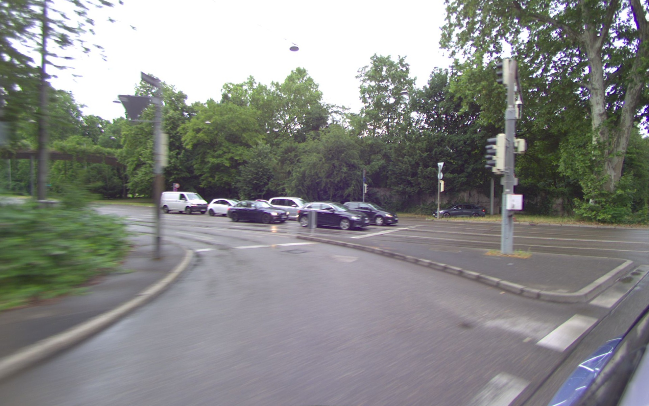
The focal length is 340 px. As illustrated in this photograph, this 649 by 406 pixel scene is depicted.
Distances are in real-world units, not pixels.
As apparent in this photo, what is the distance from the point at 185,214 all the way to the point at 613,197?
3186 cm

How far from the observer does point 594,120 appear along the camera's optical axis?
23447 mm

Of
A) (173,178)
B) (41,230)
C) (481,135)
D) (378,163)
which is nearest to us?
(41,230)

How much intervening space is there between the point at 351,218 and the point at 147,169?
131ft

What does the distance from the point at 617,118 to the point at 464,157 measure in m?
12.6

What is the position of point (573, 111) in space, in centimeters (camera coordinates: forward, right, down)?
(2481, 1873, -625)

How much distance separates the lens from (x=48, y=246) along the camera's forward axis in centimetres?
541

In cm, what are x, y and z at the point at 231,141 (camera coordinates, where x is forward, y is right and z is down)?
(5039, -1337, -837)

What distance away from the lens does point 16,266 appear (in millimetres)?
4907

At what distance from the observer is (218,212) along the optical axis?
27.9 m

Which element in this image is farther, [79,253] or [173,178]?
[173,178]

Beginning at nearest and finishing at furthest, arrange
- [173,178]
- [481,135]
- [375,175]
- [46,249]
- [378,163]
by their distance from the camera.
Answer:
[46,249], [481,135], [378,163], [375,175], [173,178]

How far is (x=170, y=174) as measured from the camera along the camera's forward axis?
47682 mm

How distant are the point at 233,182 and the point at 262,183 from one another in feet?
16.3

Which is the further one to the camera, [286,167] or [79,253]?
[286,167]

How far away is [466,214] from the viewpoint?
99.9ft

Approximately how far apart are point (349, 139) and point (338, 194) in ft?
18.7

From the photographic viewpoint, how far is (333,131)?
3523 centimetres

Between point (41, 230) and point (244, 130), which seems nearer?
point (41, 230)

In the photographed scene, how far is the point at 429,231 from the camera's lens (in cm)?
1712

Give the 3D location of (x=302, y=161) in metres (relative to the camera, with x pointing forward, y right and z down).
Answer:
(38.89, -2.06, -4.20)

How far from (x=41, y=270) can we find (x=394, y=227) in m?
16.2

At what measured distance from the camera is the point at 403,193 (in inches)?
1479
